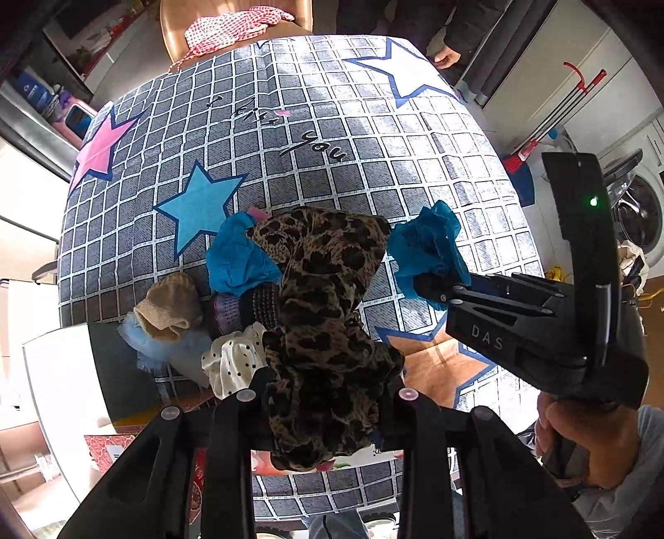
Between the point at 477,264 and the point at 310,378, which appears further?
the point at 477,264

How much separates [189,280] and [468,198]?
13.90 inches

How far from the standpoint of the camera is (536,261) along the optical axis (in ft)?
0.881

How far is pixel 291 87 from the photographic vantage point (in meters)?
0.312

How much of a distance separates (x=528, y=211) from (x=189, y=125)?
1341mm

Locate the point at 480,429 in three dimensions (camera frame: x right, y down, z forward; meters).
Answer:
(0.048, 0.045, 0.058)

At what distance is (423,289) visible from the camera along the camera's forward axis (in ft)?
0.581

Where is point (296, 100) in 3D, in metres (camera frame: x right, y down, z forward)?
(-0.043, -0.272, 0.310)

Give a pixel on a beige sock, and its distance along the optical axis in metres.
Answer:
(170,309), 0.202 metres

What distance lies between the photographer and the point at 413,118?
0.309 meters

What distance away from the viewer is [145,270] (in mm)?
264

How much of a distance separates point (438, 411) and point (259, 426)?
57mm

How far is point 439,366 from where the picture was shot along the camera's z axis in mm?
257

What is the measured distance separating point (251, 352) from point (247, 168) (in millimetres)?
234

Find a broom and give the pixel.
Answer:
(552, 120)

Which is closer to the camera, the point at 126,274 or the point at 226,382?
the point at 226,382

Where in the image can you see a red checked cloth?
[233, 27]

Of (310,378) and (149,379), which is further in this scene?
(149,379)

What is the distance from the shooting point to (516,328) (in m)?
0.087

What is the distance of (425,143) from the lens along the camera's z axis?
30.3 centimetres

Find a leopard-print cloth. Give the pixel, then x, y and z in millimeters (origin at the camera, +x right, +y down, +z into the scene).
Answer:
[327,314], at (1, 11, 84)

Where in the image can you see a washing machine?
(639, 211)
